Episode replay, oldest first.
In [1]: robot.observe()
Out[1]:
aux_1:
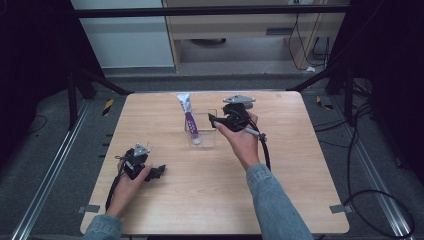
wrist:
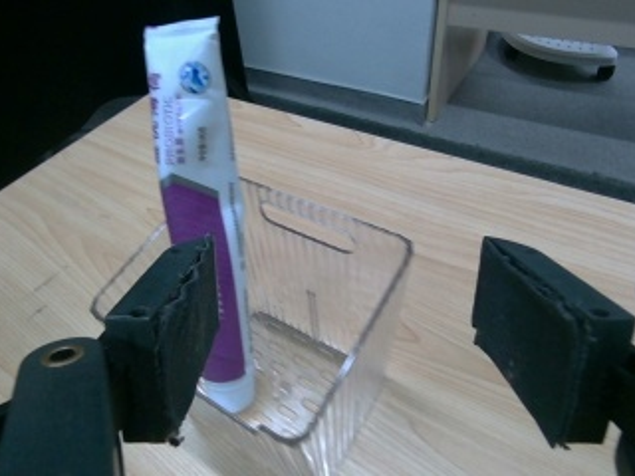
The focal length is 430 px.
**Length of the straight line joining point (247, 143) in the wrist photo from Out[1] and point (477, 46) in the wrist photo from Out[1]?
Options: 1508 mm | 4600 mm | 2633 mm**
1508 mm

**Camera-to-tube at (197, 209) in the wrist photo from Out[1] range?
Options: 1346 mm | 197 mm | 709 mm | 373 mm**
197 mm

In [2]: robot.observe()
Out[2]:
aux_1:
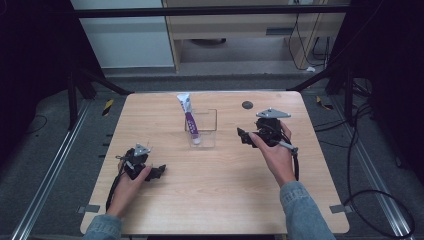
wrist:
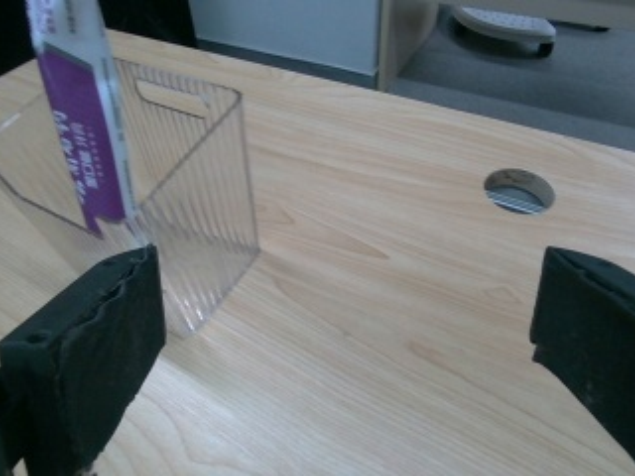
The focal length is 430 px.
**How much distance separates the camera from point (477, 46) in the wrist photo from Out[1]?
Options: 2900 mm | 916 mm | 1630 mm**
1630 mm

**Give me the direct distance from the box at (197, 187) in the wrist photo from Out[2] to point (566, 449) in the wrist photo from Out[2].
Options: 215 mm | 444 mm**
215 mm

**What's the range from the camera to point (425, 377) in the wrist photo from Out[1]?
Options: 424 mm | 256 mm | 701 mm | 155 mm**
256 mm

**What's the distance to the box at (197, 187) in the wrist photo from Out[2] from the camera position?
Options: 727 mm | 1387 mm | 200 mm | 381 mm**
200 mm

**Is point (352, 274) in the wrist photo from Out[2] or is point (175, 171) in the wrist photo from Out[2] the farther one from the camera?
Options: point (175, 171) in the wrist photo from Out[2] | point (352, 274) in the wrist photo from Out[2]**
point (352, 274) in the wrist photo from Out[2]

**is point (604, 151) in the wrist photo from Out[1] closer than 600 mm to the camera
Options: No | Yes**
No

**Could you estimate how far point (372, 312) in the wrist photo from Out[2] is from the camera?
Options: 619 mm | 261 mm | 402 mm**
261 mm

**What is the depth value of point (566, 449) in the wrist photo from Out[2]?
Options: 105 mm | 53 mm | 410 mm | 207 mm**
207 mm

